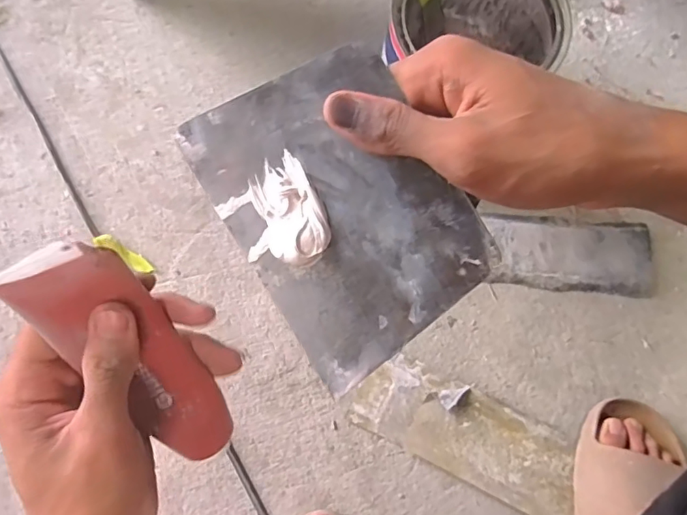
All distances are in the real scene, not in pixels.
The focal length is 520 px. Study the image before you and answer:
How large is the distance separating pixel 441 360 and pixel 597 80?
0.427 meters

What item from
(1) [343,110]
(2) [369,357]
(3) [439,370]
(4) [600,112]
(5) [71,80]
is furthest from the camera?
(5) [71,80]

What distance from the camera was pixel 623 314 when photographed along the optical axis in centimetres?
62.2

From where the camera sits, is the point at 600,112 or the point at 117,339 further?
the point at 117,339

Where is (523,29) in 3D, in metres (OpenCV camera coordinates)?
(0.193, -0.244, 0.557)

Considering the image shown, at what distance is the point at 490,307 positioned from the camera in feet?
2.040

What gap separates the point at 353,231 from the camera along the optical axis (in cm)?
23.0

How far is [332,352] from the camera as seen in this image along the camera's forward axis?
9.39 inches

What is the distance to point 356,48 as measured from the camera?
220 millimetres

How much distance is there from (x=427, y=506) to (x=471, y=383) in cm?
14.3

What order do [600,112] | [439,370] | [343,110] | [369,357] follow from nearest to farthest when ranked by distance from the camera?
[600,112], [343,110], [369,357], [439,370]

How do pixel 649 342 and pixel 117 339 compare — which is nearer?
pixel 117 339

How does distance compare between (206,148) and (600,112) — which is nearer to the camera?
(600,112)

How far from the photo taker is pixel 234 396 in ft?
1.922

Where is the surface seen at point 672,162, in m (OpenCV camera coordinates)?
(0.118, -0.034, 0.187)

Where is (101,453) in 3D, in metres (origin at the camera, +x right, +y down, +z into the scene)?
(-0.101, 0.081, 0.216)

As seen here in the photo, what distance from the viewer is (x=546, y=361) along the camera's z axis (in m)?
0.610

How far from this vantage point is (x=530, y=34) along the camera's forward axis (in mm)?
552

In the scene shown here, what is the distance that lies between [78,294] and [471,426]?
1.563 ft

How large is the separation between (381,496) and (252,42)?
57.6 centimetres

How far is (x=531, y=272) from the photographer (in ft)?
2.046

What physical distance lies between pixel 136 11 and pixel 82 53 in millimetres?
90

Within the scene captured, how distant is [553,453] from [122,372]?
0.518 meters
